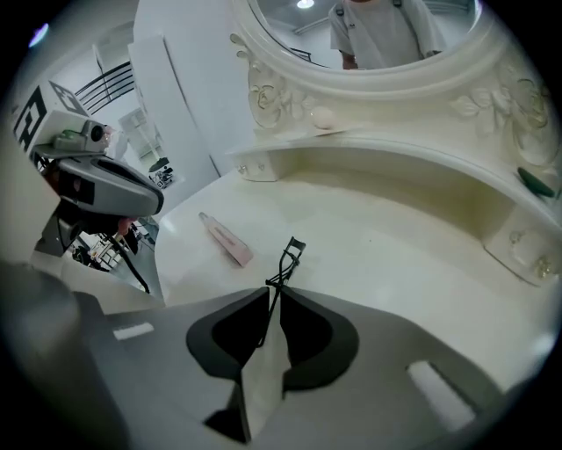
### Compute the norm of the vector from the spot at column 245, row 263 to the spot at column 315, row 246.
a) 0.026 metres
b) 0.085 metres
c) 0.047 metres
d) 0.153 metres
b

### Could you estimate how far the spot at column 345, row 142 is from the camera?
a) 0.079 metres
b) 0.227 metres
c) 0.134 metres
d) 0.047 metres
c

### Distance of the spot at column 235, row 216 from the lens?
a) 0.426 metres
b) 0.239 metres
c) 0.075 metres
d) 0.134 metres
b

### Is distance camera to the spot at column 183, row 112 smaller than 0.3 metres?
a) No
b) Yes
a

